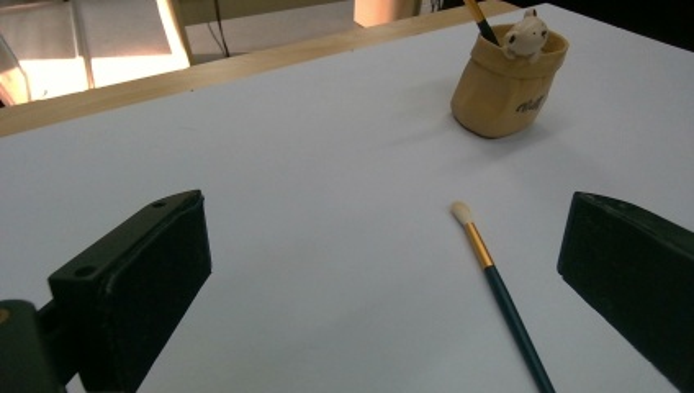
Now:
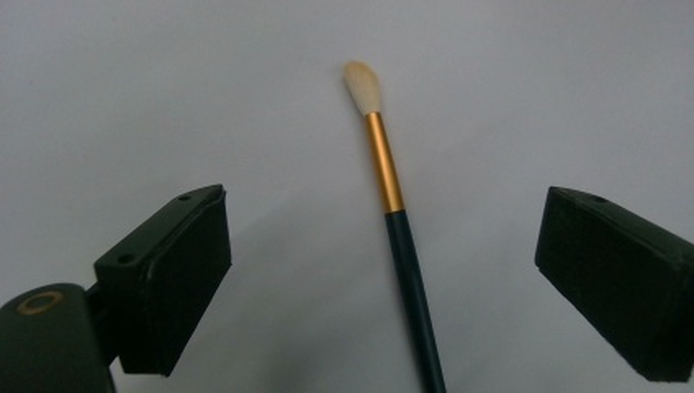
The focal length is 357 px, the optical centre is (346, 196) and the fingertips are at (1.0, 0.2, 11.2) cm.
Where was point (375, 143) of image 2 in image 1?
[472, 236]
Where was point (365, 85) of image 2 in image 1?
[463, 211]
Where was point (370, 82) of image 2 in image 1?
[465, 209]
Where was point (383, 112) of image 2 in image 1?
[475, 222]
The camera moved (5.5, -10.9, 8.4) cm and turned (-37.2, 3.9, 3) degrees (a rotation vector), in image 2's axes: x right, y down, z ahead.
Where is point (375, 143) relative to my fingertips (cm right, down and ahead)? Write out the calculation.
Same point in image 1: (472, 236)
Lens distortion: small
Without the rotation = (472, 236) rotated by (37.2, -3.9, -3) degrees = (458, -22)
Parallax in y = -22 - 143 = -165 px
Pixels from centre = -22 - 196 = -218 px
Depth = (focal length * move down - pixels from centre * move ahead) / parallax = (357 * (-10.9) - (-218) * 8.4) / (-165) = (-3891.3 - (-1831.2)) / (-165) = -2060.1 / (-165) = 12.5 cm
Right of the camera = (x - centre x) * depth / focal length = (375 - 346) * 12.5 / 357 = 1.0 cm
Down from the camera = (y - centre y) * depth / focal length = (143 - 196) * 12.5 / 357 = -1.9 cm
Offset = (right, down, depth) - fingertips = (1.0, -1.9, 12.5) - (1.0, 0.2, 11.2) = (0.0, -2.1, 1.3) cm
Between the fingers? no
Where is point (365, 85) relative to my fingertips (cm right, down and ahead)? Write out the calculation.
Same point in image 1: (463, 211)
Lens distortion: small
Without the rotation = (463, 211) rotated by (37.2, -3.9, -3) degrees = (452, -57)
Parallax in y = -57 - 85 = -142 px
Pixels from centre = -57 - 196 = -253 px
Depth = (focal length * move down - pixels from centre * move ahead) / parallax = (357 * (-10.9) - (-253) * 8.4) / (-142) = (-3891.3 - (-2125.2)) / (-142) = -1766.1 / (-142) = 12.4 cm
Right of the camera = (x - centre x) * depth / focal length = (365 - 346) * 12.4 / 357 = 0.7 cm
Down from the camera = (y - centre y) * depth / focal length = (85 - 196) * 12.4 / 357 = -3.9 cm
Offset = (right, down, depth) - fingertips = (0.7, -3.9, 12.4) - (1.0, 0.2, 11.2) = (-0.3, -4.1, 1.2) cm
Between the fingers? no
